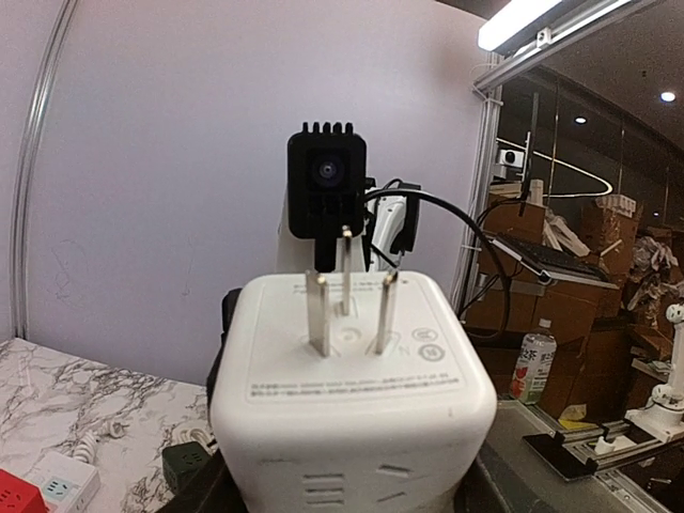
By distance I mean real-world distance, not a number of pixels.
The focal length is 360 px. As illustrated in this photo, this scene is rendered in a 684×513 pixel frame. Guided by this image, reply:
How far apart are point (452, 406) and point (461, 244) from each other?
28.82 inches

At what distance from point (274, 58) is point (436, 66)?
35.2 centimetres

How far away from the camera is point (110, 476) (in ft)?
1.143

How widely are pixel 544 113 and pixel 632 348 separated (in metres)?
2.061

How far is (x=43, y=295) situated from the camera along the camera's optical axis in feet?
2.074

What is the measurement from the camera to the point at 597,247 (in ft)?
7.581

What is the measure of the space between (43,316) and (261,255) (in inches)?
22.48

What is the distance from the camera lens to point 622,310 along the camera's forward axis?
2422 millimetres

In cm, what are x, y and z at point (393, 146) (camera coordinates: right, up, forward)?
(9.2, 24.0, 71.4)

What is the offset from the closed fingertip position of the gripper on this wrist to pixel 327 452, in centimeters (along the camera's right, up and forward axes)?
(-0.5, 1.9, -3.3)

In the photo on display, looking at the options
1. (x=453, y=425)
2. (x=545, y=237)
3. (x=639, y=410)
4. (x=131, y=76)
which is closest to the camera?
(x=453, y=425)

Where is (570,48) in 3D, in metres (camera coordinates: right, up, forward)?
(0.354, 0.344, 0.432)

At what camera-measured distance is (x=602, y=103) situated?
8.398ft

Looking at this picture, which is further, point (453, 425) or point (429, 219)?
point (429, 219)

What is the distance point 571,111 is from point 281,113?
2975 mm

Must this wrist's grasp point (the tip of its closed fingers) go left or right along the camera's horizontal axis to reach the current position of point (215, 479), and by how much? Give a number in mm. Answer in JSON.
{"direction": "left", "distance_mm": 33}

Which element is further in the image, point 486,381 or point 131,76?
point 131,76

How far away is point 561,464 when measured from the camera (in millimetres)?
516

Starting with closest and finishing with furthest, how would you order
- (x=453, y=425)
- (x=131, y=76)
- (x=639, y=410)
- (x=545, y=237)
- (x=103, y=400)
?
(x=453, y=425) → (x=103, y=400) → (x=131, y=76) → (x=639, y=410) → (x=545, y=237)

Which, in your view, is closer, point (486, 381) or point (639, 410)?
point (486, 381)

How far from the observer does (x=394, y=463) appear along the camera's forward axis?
0.063 metres

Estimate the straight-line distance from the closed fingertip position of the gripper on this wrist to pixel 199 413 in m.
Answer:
0.584

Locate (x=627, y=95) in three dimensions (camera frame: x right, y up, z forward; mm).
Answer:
(2253, 1357, 2097)

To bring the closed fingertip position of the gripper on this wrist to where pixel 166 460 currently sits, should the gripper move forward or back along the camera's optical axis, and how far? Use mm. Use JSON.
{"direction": "forward", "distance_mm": 219}

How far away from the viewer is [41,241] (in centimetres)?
61.8

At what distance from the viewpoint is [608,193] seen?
94.26 inches

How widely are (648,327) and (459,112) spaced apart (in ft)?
9.513
